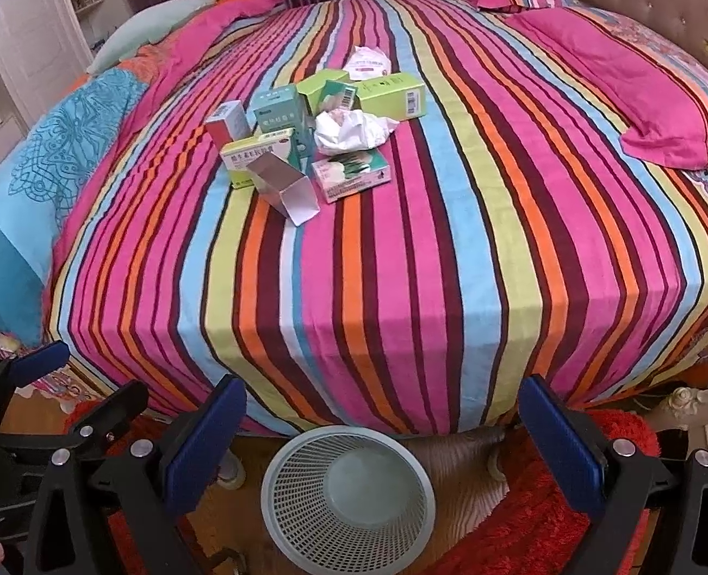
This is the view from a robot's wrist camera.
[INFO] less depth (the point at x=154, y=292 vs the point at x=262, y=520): point at x=154, y=292
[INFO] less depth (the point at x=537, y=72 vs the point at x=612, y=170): point at x=612, y=170
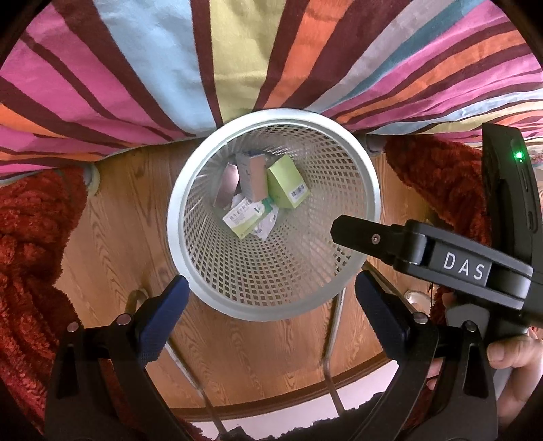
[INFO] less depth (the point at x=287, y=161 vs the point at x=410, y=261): point at x=410, y=261
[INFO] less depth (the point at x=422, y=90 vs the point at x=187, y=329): point at x=422, y=90
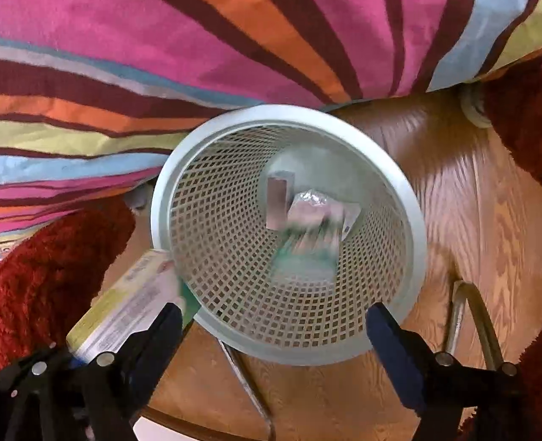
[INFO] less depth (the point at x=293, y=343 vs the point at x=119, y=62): point at x=119, y=62
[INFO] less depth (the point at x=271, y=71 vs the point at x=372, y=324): point at x=372, y=324
